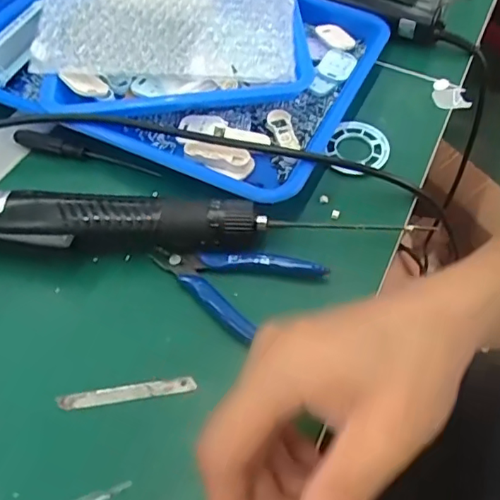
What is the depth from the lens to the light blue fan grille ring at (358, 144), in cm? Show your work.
Edge pixels: (325, 148), (390, 148)
True size across the view ≈ 5.5 cm
Size in pixels = 390 - 325 = 65 px
Focal length ≈ 550 px
Distance = focal length * true size / size in pixels = 550 * 5.5 / 65 = 46.5 cm
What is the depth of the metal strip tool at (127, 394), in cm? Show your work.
Edge pixels: (57, 404), (196, 382)
True size across the view ≈ 8.5 cm
Size in pixels = sqrt((196 - 57)^2 + (404 - 382)^2) = 141 px
Distance = focal length * true size / size in pixels = 550 * 8.5 / 141 = 33.2 cm
